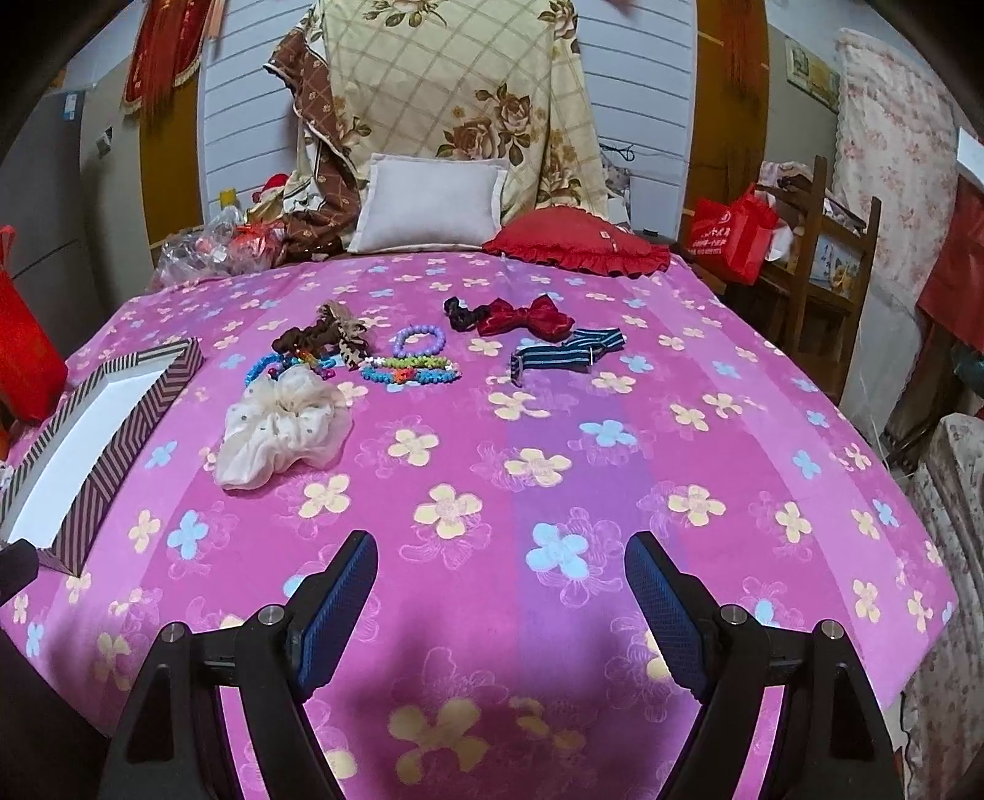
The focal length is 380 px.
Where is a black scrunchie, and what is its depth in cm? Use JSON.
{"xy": [462, 317], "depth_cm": 42.5}
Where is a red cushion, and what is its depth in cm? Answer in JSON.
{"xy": [565, 237], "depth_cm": 68.8}
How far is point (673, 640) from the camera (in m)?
0.07
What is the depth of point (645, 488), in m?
0.25
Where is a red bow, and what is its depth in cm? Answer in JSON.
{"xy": [548, 323], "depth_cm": 41.6}
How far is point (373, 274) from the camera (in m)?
0.61
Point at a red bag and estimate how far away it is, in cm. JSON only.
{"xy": [729, 237], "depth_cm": 87.2}
